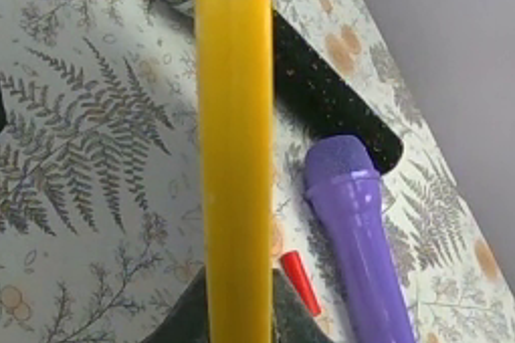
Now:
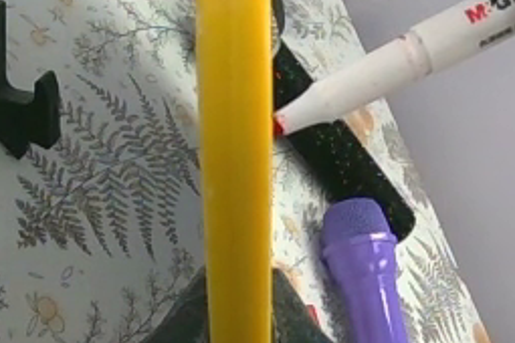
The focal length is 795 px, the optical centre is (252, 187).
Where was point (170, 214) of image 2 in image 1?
[138, 180]
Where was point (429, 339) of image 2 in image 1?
[426, 264]
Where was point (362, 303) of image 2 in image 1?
[349, 243]
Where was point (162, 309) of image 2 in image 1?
[137, 282]
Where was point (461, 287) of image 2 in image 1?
[461, 205]
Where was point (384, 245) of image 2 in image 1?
[367, 182]
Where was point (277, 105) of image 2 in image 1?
hidden
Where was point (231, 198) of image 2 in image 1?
moved
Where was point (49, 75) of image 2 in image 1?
out of view
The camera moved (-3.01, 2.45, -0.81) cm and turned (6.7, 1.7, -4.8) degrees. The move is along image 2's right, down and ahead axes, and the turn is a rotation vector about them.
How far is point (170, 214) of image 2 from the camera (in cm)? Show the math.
Match in image 1: (138, 180)
Lens distortion: small
Without the rotation = (138, 180) rotated by (-6.7, -1.7, 4.8) degrees = (110, 263)
Disparity in x = 110 - 170 = -60 px
Pixels from centre = 110 - 252 = -142 px
Depth = (focal length * move right - pixels from centre * move ahead) / disparity = (795 * (-3.01) - (-142) * (-0.81)) / (-60) = (-2392.95 - 115.02) / (-60) = -2507.97 / (-60) = 41.8 cm
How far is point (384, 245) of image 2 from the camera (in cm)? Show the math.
Match in image 1: (367, 182)
Lens distortion: small
Without the rotation = (367, 182) rotated by (-6.7, -1.7, 4.8) degrees = (340, 284)
Disparity in x = 340 - 384 = -44 px
Pixels from centre = 340 - 252 = 88 px
Depth = (focal length * move right - pixels from centre * move ahead) / disparity = (795 * (-3.01) - 88 * (-0.81)) / (-44) = (-2392.95 - (-71.28)) / (-44) = -2321.67 / (-44) = 52.8 cm
